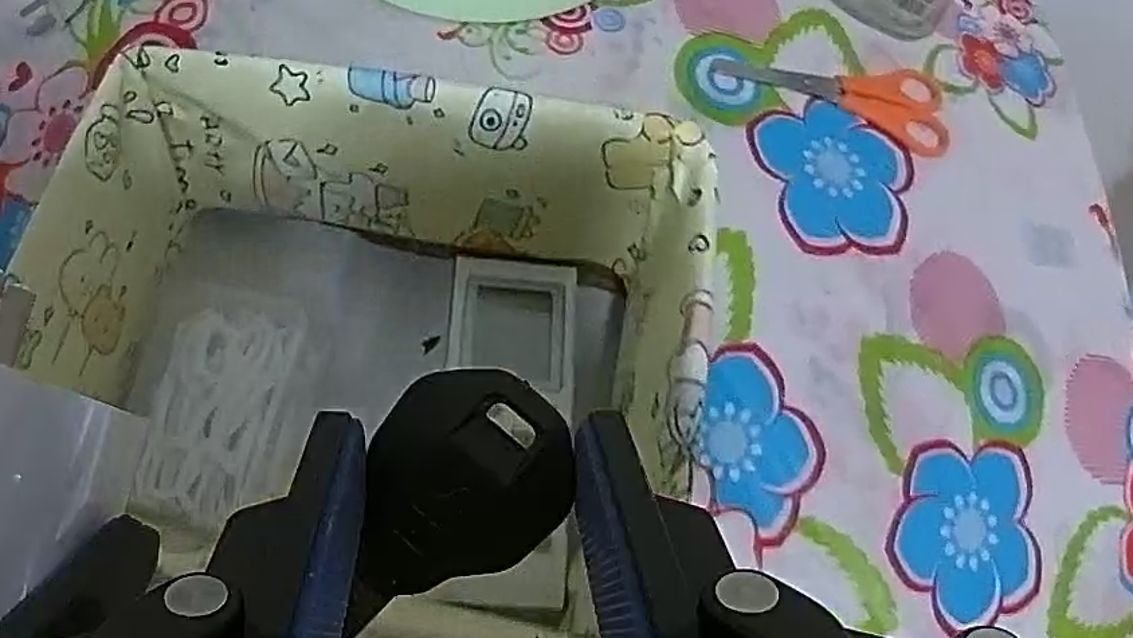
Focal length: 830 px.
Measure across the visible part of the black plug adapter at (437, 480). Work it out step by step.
True size ≈ 3.0 cm
Edge pixels: (402, 397), (478, 575)
Size in pixels = sqrt((478 - 402)^2 + (575 - 397)^2) = 194 px
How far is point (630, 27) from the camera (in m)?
0.395
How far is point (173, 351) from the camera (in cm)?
28.5
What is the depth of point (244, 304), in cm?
30.3
